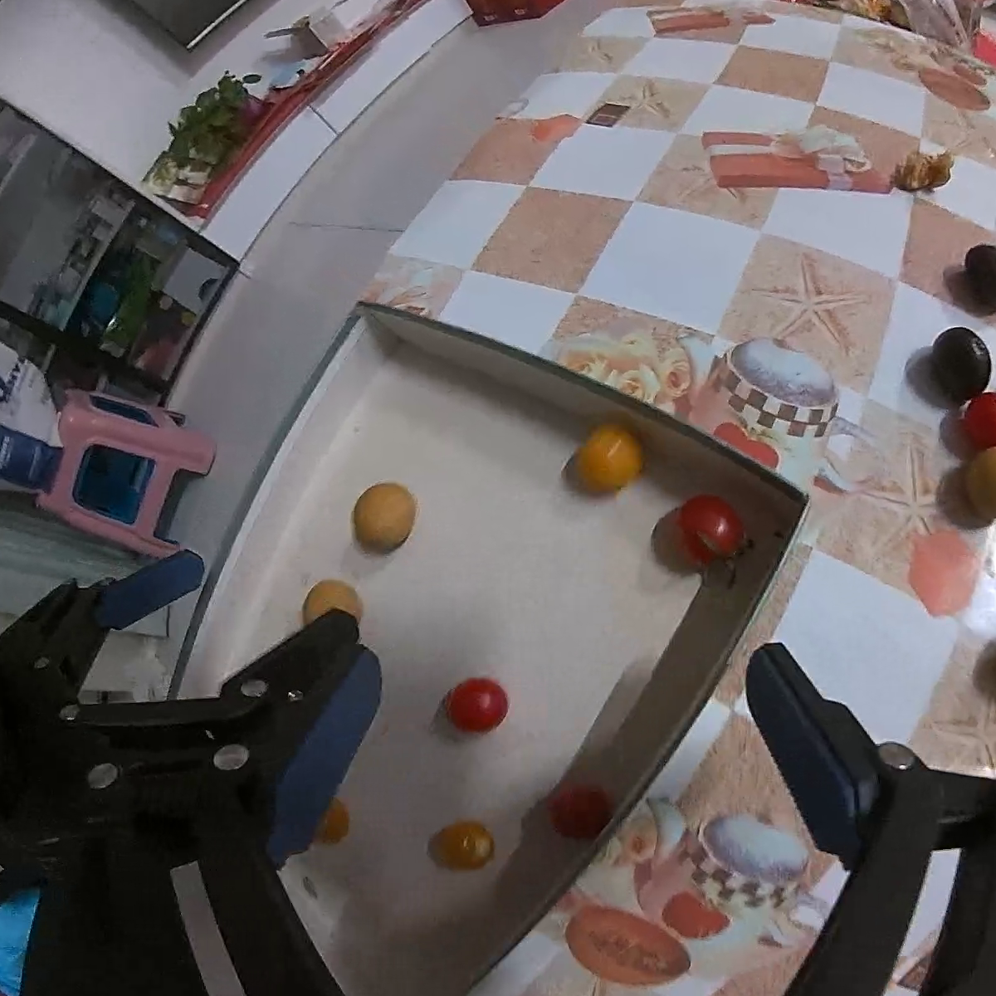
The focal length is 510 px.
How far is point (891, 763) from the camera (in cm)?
6.6
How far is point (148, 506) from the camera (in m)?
1.037
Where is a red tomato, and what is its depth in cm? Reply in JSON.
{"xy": [991, 421], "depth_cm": 13.4}
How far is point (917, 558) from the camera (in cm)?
15.1
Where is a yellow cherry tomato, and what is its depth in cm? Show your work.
Pixel: (613, 454)
Opposite edges: (609, 424), (609, 491)
Size in pixels = 491 - 424 = 67 px
True size ≈ 2.4 cm
Distance from the camera = focal length · true size / size in pixels = 510 · 2.4 / 67 = 18.3 cm
